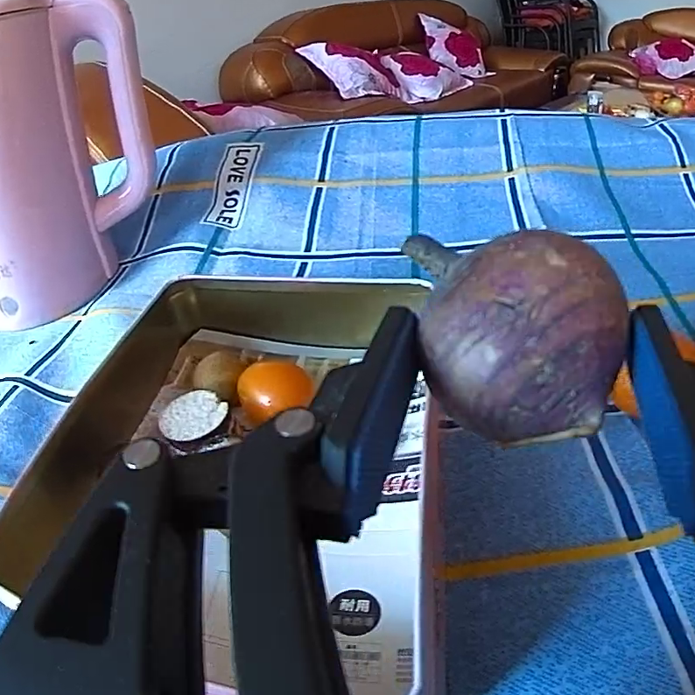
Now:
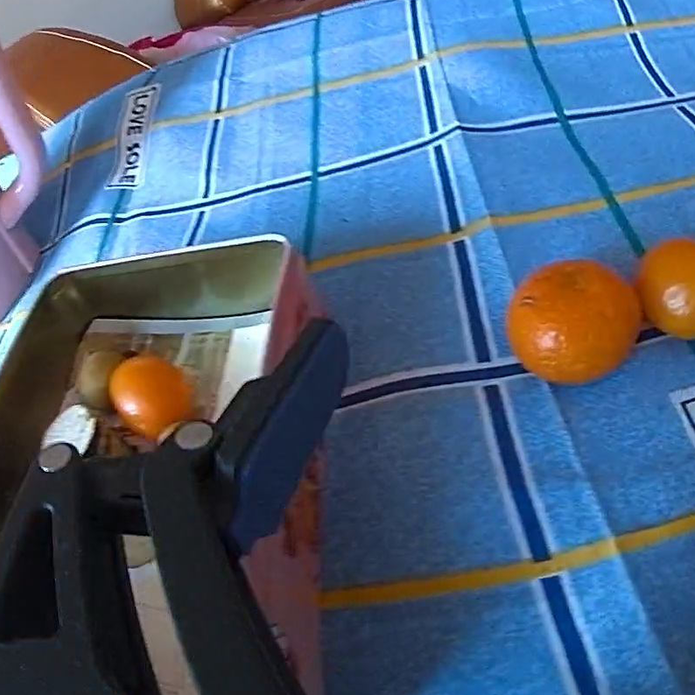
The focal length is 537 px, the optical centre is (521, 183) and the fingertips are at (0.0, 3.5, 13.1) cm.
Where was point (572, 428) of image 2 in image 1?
[654, 449]
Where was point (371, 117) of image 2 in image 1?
[466, 212]
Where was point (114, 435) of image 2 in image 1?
[239, 421]
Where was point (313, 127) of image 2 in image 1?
[413, 211]
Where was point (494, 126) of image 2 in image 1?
[573, 234]
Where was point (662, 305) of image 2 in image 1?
out of view
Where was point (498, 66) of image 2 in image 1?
[576, 187]
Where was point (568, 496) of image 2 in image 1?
[654, 493]
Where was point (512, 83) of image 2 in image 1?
[588, 202]
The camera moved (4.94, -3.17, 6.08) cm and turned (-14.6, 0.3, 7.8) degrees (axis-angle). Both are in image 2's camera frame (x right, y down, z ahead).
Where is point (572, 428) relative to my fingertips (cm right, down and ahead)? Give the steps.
Match in image 1: (654, 449)
Lens distortion: too large to triangulate
Estimated depth ≈ 16.7 cm
Right of the camera ≈ 1.7 cm
Down from the camera ≈ 8.3 cm
From the fingertips = (right, down, depth) - fingertips = (1.7, 8.3, 16.7) - (0.0, 3.5, 13.1) = (1.7, 4.8, 3.6) cm
Between the fingers? no
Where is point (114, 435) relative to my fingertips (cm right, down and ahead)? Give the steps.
Match in image 1: (239, 421)
Lens distortion: too large to triangulate
Estimated depth ≈ 14.5 cm
Right of the camera ≈ -15.8 cm
Down from the camera ≈ 9.8 cm
From the fingertips = (right, down, depth) - fingertips = (-15.8, 9.8, 14.5) - (0.0, 3.5, 13.1) = (-15.8, 6.3, 1.4) cm
Between the fingers? no
